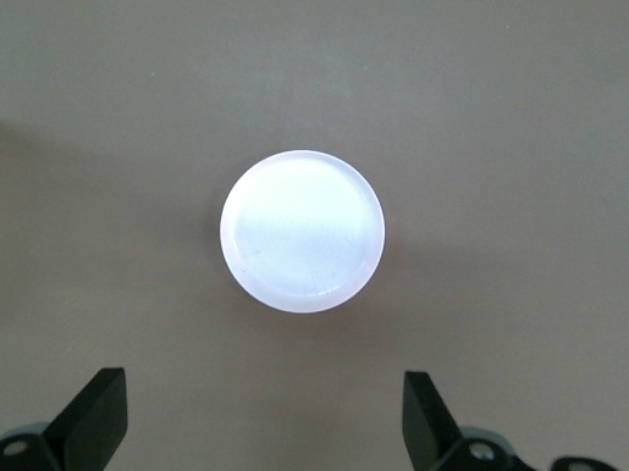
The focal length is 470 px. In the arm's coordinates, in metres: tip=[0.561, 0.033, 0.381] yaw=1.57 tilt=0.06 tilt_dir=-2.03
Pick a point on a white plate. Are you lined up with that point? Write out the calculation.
White plate: at (301, 217)
Spot straight below the gripper: (305, 232)
Gap right in the picture: about -0.005 m
Gap up in the picture: about 0.017 m
Picture right, in the arm's axes = (cos(yaw), sin(yaw)) = (cos(1.57), sin(1.57)) = (0.001, 1.000)
Picture up, in the arm's axes = (-sin(yaw), cos(yaw)) = (-1.000, 0.001)
Move = gap right * picture right + gap up * picture up = -0.005 * (0.001, 1.000) + 0.017 * (-1.000, 0.001) = (-0.017, -0.005) m
Goal = tip + move = (0.561, 0.033) + (-0.017, -0.005) = (0.544, 0.028) m
Length of the move = sqrt((-0.017)^2 + (-0.005)^2) = 0.018 m
Lined up (within 0.02 m)? 0.018 < 0.02, so yes
